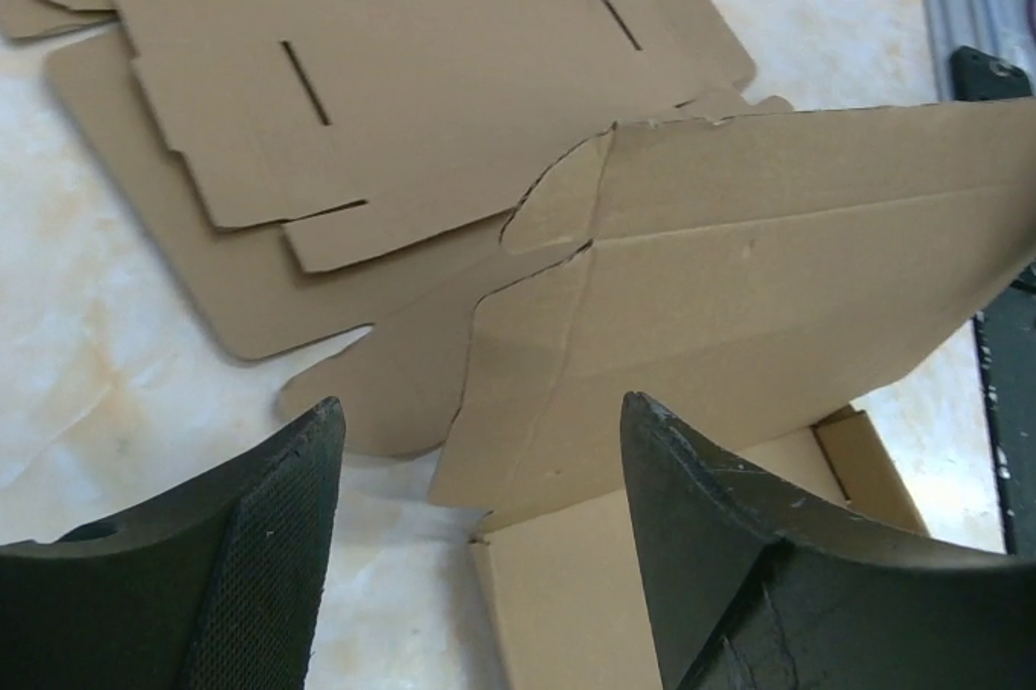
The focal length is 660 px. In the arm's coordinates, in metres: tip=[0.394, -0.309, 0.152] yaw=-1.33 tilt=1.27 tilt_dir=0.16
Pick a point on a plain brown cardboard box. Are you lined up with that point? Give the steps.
Plain brown cardboard box: pixel (514, 51)
Where the gripper would land if lowered vertically: (435, 462)
Offset right in the image ~ 0.045 m
Offset up in the image ~ 0.233 m
Image right, in the arm's axes = (cos(yaw), sin(yaw)) = (cos(-1.33), sin(-1.33)) = (0.238, -0.971)
Image up, in the arm's axes = (-sin(yaw), cos(yaw)) = (0.971, 0.238)
Move = offset right * image right + offset up * image up = 0.045 * (0.238, -0.971) + 0.233 * (0.971, 0.238) = (0.237, 0.012) m
Target = tip + move = (0.394, -0.309) + (0.237, 0.012) = (0.631, -0.297) m
Distance to move = sqrt(0.237**2 + 0.012**2) = 0.237 m
Lined up (within 0.02 m)? 0.237 >= 0.02, so no
